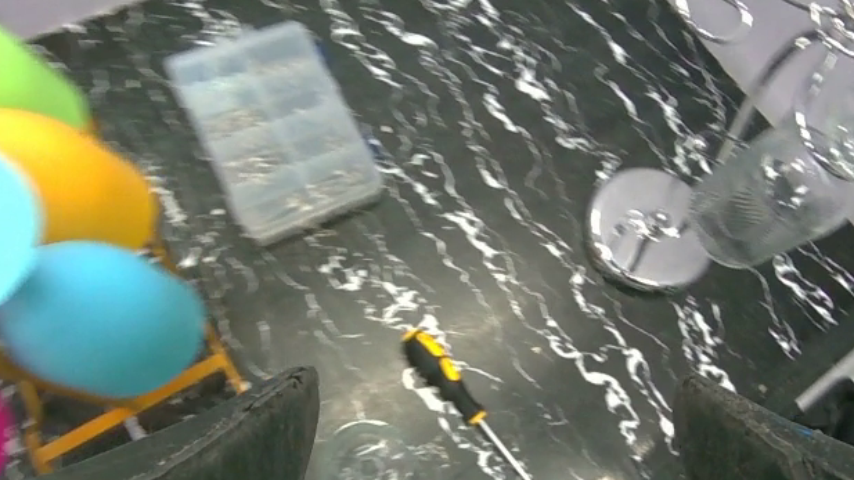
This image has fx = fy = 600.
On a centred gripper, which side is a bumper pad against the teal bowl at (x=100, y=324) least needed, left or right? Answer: Right
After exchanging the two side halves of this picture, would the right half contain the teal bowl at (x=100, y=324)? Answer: Yes
